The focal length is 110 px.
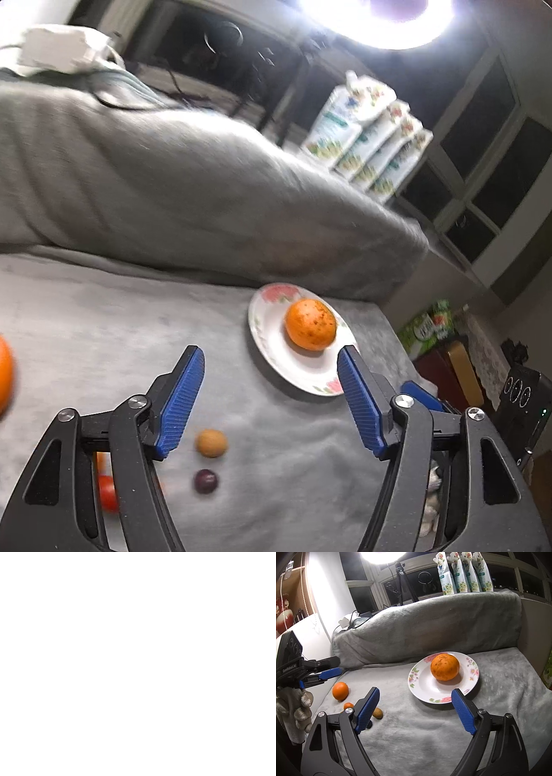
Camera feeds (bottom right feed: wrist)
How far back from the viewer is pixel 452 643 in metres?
0.32

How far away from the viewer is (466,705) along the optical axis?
78 millimetres

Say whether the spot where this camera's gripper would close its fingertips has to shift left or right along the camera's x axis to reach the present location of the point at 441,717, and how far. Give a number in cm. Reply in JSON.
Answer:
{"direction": "right", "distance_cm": 5.4}

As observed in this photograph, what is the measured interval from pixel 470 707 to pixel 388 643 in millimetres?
324

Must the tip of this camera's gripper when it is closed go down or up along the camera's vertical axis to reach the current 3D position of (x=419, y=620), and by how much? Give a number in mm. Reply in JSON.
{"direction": "up", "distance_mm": 152}

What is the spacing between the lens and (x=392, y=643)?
0.35m

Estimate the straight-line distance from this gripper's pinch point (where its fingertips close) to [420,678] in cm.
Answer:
15.8

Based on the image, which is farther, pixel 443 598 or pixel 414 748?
pixel 443 598

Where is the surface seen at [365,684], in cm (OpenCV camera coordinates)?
(-18.3, 9.0, 35.9)

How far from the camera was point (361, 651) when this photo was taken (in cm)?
41.0

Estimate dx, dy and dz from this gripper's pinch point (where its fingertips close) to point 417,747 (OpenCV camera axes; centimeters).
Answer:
(0.5, 12.1, 1.6)

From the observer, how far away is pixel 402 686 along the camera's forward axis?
0.30 metres

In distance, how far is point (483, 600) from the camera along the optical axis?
0.714 feet

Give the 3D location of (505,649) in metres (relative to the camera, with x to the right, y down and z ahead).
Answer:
(0.312, -0.039, 0.266)

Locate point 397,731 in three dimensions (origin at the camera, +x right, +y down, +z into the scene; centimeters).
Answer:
(-3.5, 14.8, 18.4)

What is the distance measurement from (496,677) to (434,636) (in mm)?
213

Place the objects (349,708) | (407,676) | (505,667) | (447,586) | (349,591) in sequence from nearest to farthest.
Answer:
(349,708) < (505,667) < (407,676) < (447,586) < (349,591)

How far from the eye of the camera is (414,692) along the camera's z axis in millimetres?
234

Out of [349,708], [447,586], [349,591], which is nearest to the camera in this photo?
[349,708]

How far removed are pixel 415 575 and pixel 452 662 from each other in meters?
1.10

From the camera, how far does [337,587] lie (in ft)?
1.42

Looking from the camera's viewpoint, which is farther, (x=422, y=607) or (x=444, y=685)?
(x=422, y=607)

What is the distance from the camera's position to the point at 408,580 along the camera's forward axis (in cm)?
33.0

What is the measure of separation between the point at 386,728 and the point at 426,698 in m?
0.11

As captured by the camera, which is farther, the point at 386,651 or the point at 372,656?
the point at 372,656

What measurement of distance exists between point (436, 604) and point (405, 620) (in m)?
0.10

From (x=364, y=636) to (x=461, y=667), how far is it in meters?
0.34
